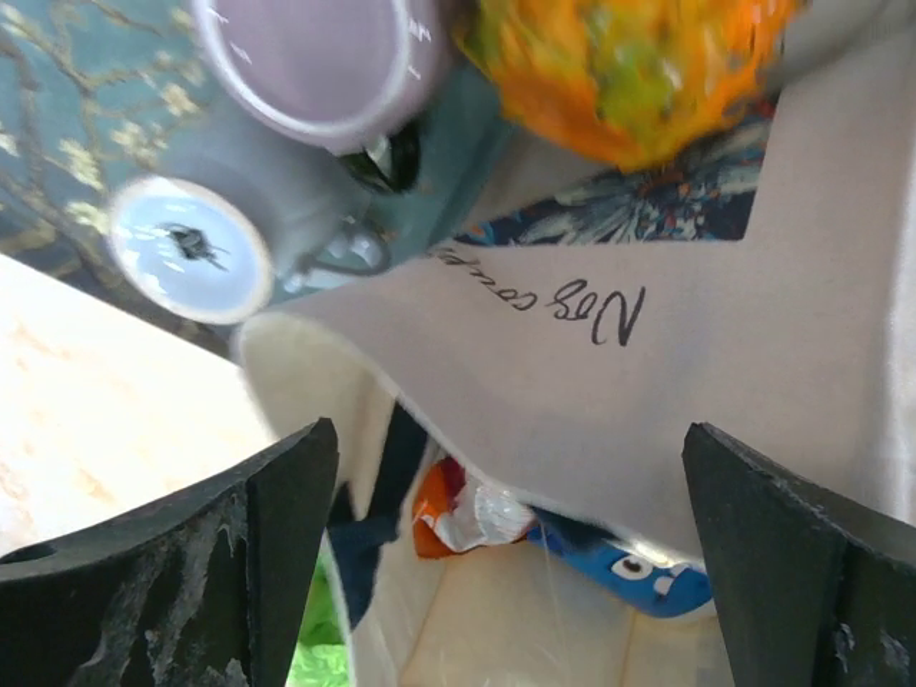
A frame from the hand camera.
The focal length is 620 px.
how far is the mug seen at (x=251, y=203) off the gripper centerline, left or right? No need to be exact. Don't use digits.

left ten centimetres

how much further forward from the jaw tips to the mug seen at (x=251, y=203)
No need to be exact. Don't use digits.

eleven centimetres

